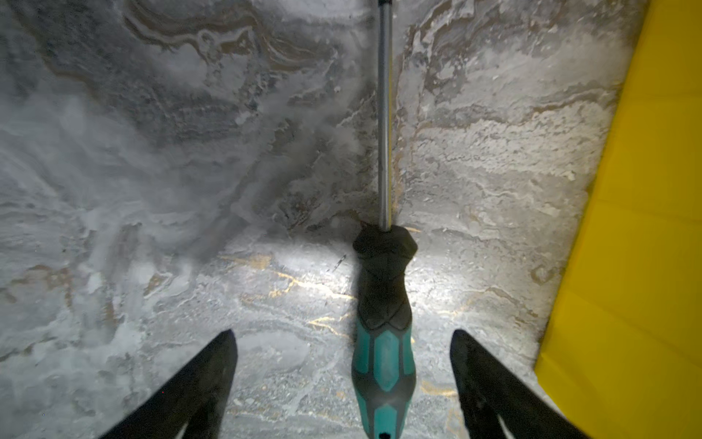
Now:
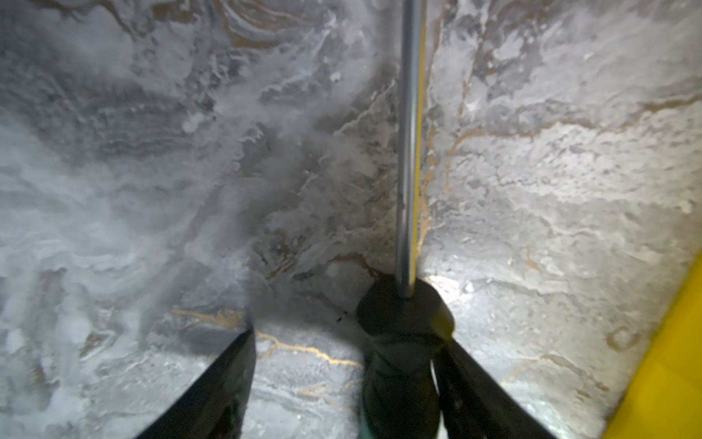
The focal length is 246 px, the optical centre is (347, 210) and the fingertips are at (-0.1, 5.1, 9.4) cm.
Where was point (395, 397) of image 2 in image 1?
[380, 298]
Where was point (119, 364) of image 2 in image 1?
[173, 301]
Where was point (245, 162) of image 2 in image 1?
[276, 145]
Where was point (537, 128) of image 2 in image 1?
[468, 123]
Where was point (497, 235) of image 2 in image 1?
[447, 196]
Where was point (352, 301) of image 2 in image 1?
[349, 246]
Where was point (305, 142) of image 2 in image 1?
[316, 131]
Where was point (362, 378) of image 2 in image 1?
[357, 309]
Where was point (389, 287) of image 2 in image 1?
[374, 228]
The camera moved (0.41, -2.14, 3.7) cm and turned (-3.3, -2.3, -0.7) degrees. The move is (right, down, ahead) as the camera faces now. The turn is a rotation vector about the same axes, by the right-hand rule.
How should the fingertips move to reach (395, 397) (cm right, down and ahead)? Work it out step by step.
Same point in image 1: (380, 298)
Lens distortion: small
Corrected for the turn = (380, 298) rotated by (3.3, 2.3, 0.7) degrees = (388, 283)
Disparity in y = 283 - 397 = -114 px
Pixels from centre = 283 - 210 = 73 px
Depth = (focal length · move down - pixels from centre · move ahead) / disparity = (246 · (-2.14) - 73 · 3.7) / (-114) = (-526.44 - 270.1) / (-114) = -796.54 / (-114) = 7.0 cm
Right of the camera ≈ 1.4 cm
Down from the camera ≈ 5.0 cm
From the fingertips = (right, down, depth) - fingertips = (1.4, 5.0, 7.0) - (-0.1, 5.1, 9.4) = (1.5, -0.1, -2.4) cm
If I closed now, would that point be between the fingertips? maybe
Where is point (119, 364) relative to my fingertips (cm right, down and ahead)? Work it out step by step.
Same point in image 1: (173, 301)
Lens distortion: small
Corrected for the turn = (173, 301) rotated by (3.3, 2.3, 0.7) degrees = (190, 281)
Disparity in y = 281 - 364 = -83 px
Pixels from centre = 281 - 210 = 71 px
Depth = (focal length · move down - pixels from centre · move ahead) / disparity = (246 · (-2.14) - 71 · 3.7) / (-83) = (-526.44 - 262.7) / (-83) = -789.14 / (-83) = 9.5 cm
Right of the camera ≈ -8.8 cm
Down from the camera ≈ 5.6 cm
From the fingertips = (right, down, depth) - fingertips = (-8.8, 5.6, 9.5) - (-0.1, 5.1, 9.4) = (-8.7, 0.5, 0.1) cm
If I closed now, would that point be between the fingertips? no
